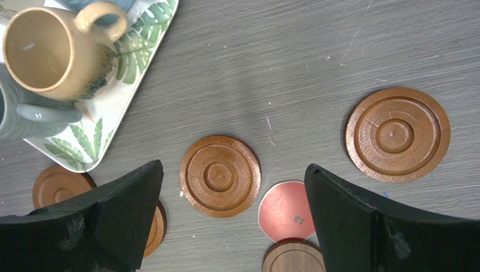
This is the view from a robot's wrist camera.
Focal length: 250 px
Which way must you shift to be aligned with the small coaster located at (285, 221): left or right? For the small coaster located at (285, 221), it's right.
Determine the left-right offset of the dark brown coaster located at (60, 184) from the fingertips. Best guess: 26.2 cm left.
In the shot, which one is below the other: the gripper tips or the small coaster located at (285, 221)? In the shot, the small coaster located at (285, 221) is below the gripper tips.
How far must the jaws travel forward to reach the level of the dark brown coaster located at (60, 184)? I'd say 10.0 cm.
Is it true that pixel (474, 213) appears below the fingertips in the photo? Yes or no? Yes.
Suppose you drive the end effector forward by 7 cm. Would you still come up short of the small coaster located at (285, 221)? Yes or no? No
